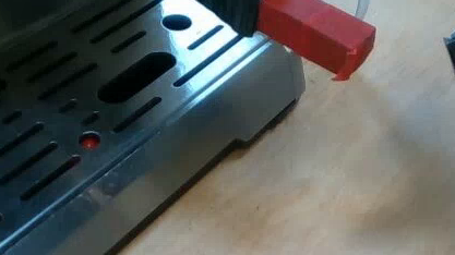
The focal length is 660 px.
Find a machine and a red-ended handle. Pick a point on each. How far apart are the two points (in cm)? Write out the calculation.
Machine: at (107, 133), depth ~ 35.0 cm
Red-ended handle: at (310, 24), depth ~ 26.2 cm
Gap across the image ~ 11.2 cm
Depth gap = 35.0 - 26.2 = 8.8 cm
Distance = sqrt(gap across the image**2 + depth gap**2) = sqrt(11.2**2 + 8.8**2) = 14.2 cm
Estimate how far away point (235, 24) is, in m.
0.276
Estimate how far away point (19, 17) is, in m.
0.387
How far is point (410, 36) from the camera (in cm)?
54.6
